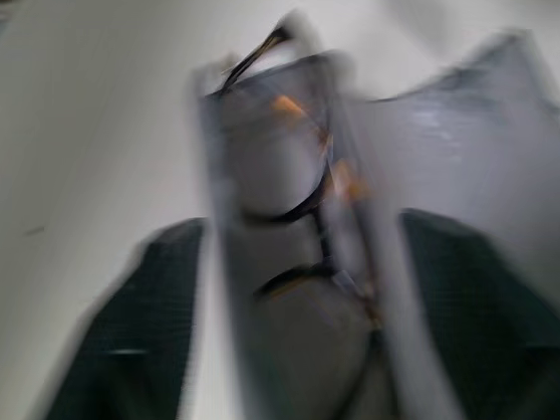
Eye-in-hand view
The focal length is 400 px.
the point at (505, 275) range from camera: 7.0 centimeters
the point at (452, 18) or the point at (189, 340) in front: The point at (189, 340)
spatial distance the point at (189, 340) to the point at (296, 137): 9.2 centimeters
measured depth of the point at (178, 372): 7.1 centimeters
